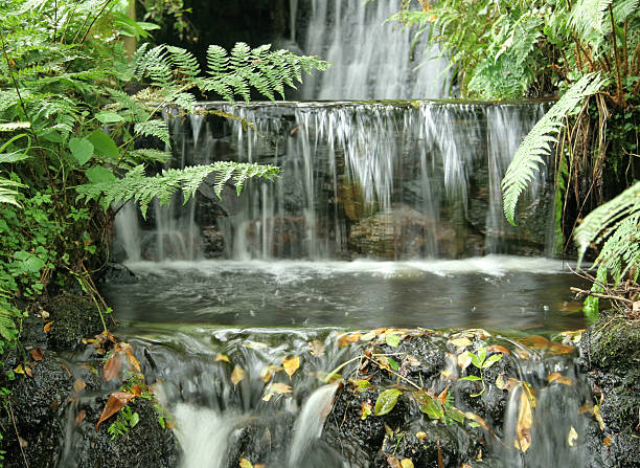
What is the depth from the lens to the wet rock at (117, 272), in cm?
471.5
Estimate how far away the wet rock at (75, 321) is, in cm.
302.0
